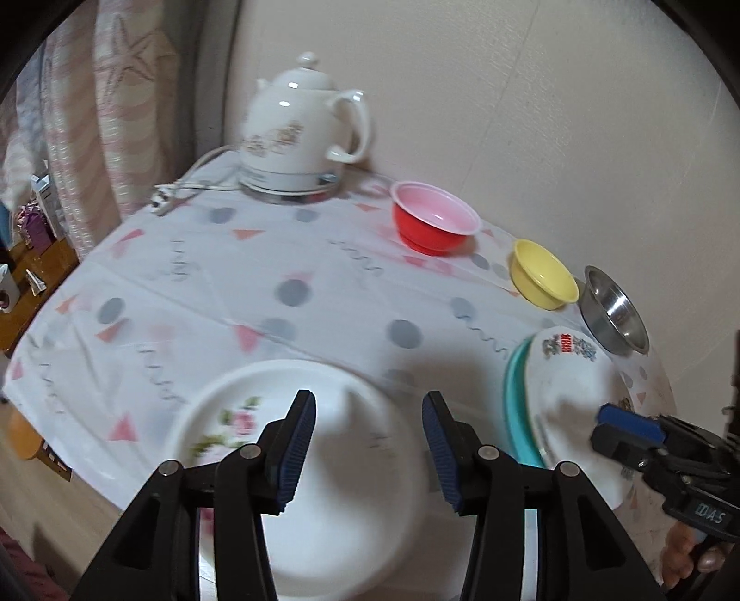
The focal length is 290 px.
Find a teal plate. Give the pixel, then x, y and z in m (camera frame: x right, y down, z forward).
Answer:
(511,407), at (0.122, 0.071, 0.211)

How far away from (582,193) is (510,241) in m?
0.174

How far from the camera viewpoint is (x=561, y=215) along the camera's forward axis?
393 mm

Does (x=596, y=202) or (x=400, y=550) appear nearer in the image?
(x=400, y=550)

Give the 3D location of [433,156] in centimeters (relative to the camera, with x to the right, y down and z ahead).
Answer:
(10.7, -26.9, 39.4)

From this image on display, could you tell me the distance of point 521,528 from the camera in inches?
1.83

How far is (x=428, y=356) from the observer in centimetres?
23.9

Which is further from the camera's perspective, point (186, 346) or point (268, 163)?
point (268, 163)

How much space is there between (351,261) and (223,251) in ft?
0.437

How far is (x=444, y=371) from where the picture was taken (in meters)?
0.234

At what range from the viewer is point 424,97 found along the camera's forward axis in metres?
0.322

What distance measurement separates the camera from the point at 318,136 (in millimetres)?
275

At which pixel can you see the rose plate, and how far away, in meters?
(324,462), 0.167 meters

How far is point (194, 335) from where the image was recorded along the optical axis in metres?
0.195

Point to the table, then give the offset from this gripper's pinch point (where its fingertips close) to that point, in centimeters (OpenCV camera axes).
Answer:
(194,286), offset (-15.6, -6.7, 9.2)

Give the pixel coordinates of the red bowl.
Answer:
[435, 222]

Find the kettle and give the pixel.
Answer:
(301, 129)

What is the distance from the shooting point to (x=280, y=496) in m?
0.068

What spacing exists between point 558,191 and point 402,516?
0.508 m

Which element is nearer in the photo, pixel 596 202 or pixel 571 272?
pixel 596 202

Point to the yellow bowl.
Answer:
(546, 279)

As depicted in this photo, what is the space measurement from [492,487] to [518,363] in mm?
210

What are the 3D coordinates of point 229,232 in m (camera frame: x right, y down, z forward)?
(-0.150, -0.098, 0.272)
